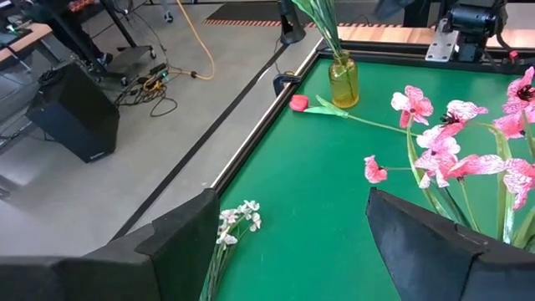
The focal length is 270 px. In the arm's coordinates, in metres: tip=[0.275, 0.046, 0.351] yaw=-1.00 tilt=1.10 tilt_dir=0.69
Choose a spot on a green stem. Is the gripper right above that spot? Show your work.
Green stem: at (469, 207)
Spot straight below the gripper: below the picture
Error right in the picture ≈ 0.231 m
Error up in the picture ≈ 0.162 m
Picture right, in the arm's axes = (cos(yaw), sin(yaw)) = (cos(-1.00), sin(-1.00)) = (0.540, -0.841)
Picture up, in the arm's axes = (-sin(yaw), cos(yaw)) = (0.841, 0.540)
Move = error right × picture right + error up × picture up = 0.231 × (0.540, -0.841) + 0.162 × (0.841, 0.540) = (0.261, -0.107) m
Goal = tip + move = (0.275, 0.046) + (0.261, -0.107) = (0.536, -0.061) m
Length of the move = √(0.261² + (-0.107)²) = 0.282 m
Lined up (within 0.02 m)? 0.282 ≥ 0.02, so no
